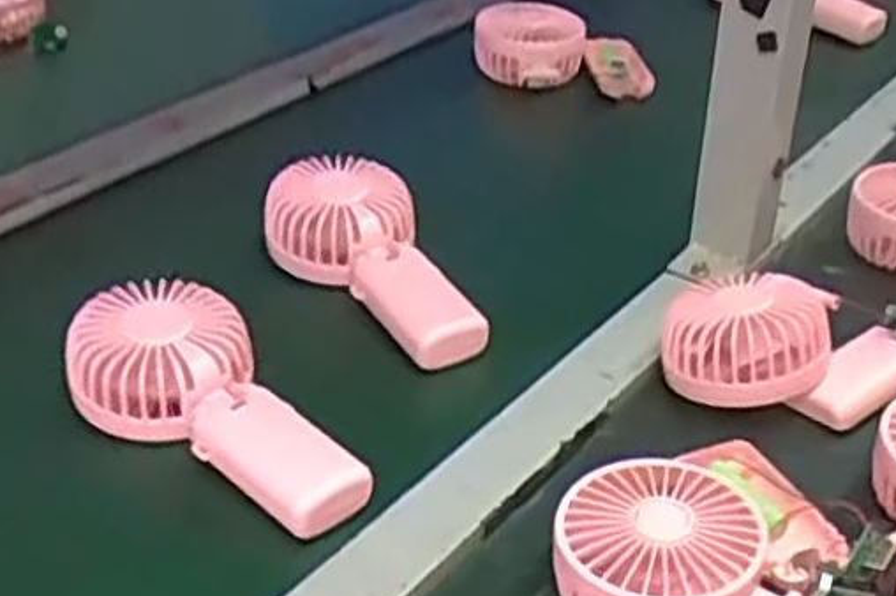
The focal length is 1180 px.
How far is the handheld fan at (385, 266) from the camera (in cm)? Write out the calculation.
Endpoints: (268, 185), (489, 343)
Real size ~ 15.6 cm
Size in pixels = sqrt((489 - 268)**2 + (343 - 185)**2) = 272 px
Distance = focal length * real size / size in pixels = 1180 * 15.6 / 272 = 67.7 cm
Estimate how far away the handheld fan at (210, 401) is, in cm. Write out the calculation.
Endpoints: (68, 325), (373, 492)
Real size ~ 16.9 cm
Size in pixels = sqrt((373 - 68)**2 + (492 - 325)**2) = 348 px
Distance = focal length * real size / size in pixels = 1180 * 16.9 / 348 = 57.3 cm
